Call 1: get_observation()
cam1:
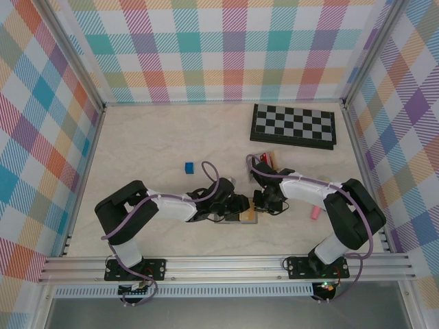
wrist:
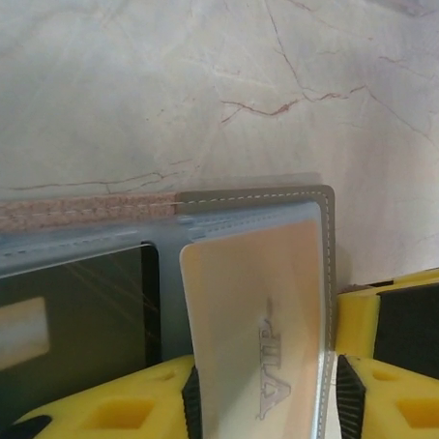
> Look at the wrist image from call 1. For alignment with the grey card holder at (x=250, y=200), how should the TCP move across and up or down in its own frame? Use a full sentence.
The lateral and vertical move bringing the gripper in line with the grey card holder at (x=250, y=200) is 0.007 m left and 0.032 m up.
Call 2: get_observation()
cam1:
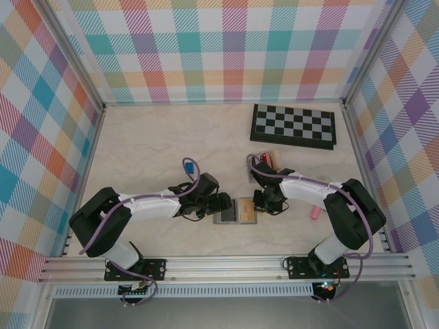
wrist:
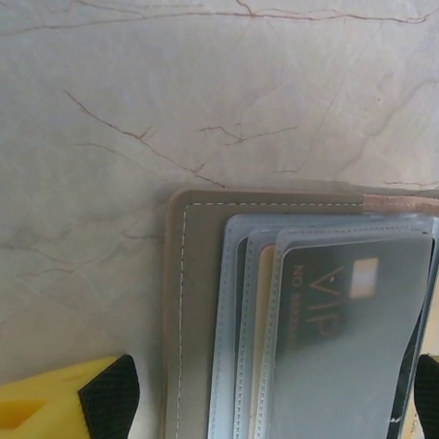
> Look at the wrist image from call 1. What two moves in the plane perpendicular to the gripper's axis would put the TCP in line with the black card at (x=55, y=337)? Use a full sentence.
You point straight at the black card at (x=55, y=337) after moving 0.043 m left and 0.022 m up.
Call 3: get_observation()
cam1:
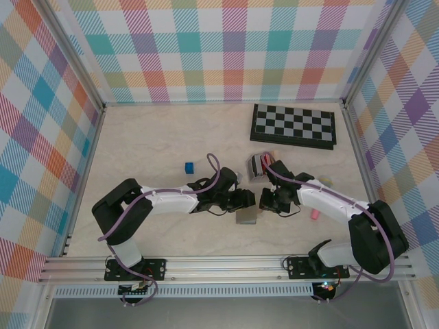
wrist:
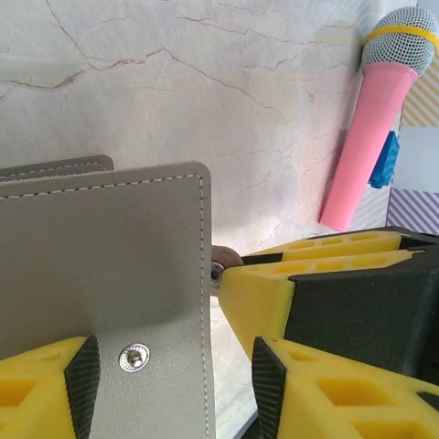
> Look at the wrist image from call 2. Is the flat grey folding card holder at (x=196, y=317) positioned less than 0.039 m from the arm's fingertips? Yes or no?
yes
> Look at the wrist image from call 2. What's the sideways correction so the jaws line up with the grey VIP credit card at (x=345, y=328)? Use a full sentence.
The off-center distance of the grey VIP credit card at (x=345, y=328) from the gripper centerline is 0.021 m right.
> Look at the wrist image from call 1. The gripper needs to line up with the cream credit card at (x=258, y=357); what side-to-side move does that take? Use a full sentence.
The left/right displacement of the cream credit card at (x=258, y=357) relative to the tool tip is 0.004 m left.
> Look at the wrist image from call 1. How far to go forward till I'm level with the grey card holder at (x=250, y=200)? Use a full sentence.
The along-axis distance from the fingertips to the grey card holder at (x=250, y=200) works out to 0.036 m.
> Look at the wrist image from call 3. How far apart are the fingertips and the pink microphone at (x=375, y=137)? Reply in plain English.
Straight-line range from the fingertips to the pink microphone at (x=375, y=137): 0.259 m.
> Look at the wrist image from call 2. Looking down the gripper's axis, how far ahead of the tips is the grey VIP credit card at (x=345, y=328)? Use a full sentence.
The gripper's remaining advance to be level with the grey VIP credit card at (x=345, y=328) is 0.021 m.
